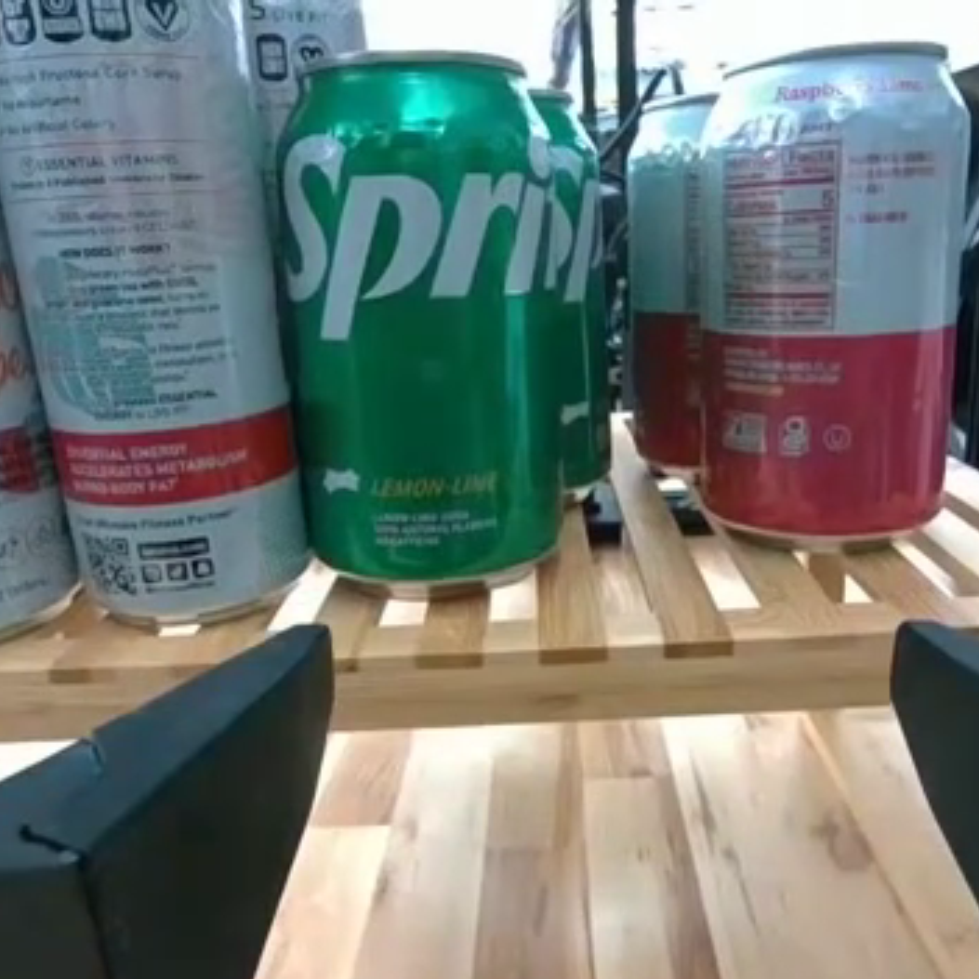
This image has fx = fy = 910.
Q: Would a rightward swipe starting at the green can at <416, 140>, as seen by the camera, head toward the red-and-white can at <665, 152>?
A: yes
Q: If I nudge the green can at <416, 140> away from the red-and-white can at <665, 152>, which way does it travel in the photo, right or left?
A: left
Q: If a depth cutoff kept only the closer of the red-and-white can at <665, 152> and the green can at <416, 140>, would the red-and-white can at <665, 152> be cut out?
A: yes
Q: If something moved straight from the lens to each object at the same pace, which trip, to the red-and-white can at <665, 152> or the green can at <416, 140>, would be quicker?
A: the green can
